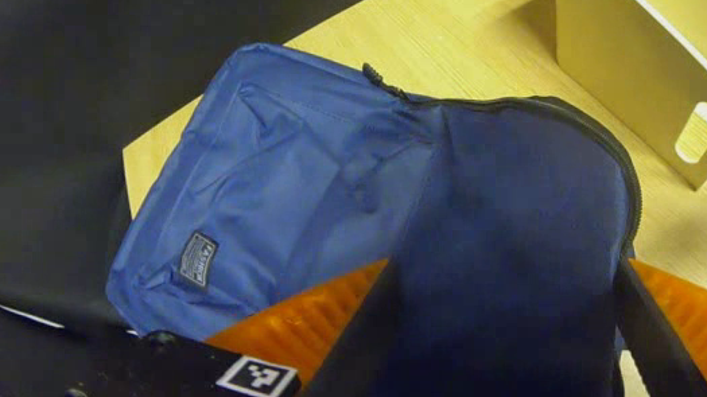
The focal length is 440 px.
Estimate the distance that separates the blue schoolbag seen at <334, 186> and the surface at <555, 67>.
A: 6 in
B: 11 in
B
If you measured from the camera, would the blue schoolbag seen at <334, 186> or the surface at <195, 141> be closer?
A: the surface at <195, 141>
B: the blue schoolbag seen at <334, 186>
B
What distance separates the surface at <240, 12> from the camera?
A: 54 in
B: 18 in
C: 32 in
B
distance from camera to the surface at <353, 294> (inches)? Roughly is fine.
6 in
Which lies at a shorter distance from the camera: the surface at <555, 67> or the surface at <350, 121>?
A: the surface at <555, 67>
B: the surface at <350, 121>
B
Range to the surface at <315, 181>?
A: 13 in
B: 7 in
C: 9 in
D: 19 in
A
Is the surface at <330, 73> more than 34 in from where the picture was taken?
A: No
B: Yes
A
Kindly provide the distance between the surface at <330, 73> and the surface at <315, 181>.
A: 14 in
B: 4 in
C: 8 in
B
